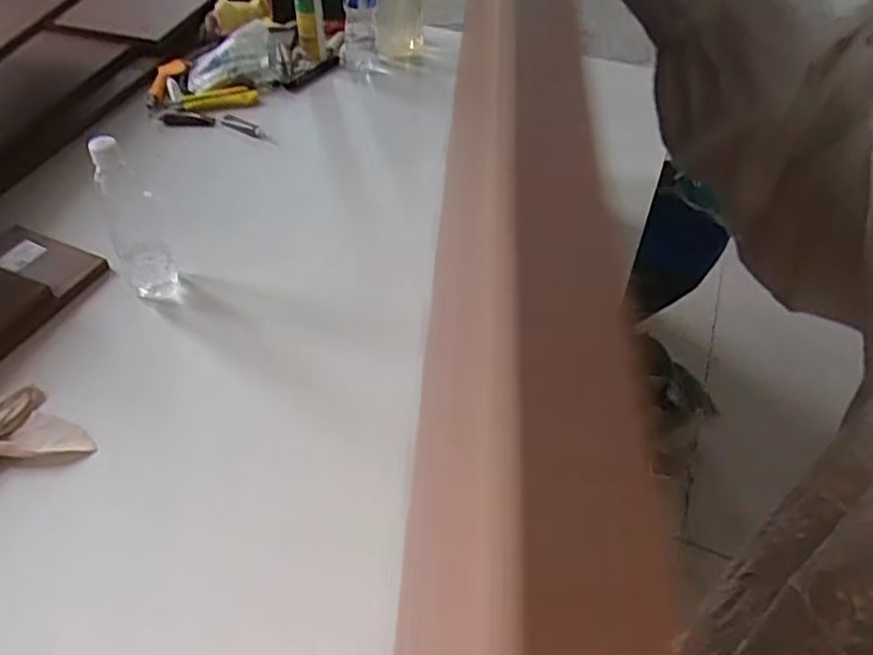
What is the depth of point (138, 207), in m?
0.833
